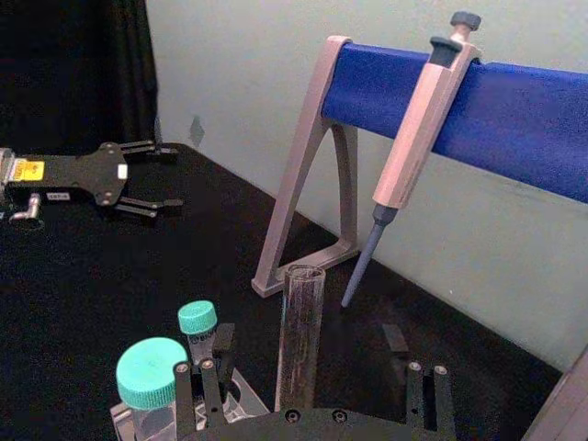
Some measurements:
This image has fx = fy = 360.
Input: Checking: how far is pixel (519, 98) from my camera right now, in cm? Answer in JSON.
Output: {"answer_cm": 22.7}
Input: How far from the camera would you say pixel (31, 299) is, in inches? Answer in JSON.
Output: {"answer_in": 15.0}
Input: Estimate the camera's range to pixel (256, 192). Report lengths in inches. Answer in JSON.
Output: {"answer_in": 26.0}
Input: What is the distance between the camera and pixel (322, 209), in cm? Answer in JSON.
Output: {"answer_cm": 56.5}
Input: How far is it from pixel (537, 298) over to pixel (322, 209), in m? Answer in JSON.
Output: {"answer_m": 0.302}
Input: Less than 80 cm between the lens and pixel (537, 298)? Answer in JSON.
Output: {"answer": true}
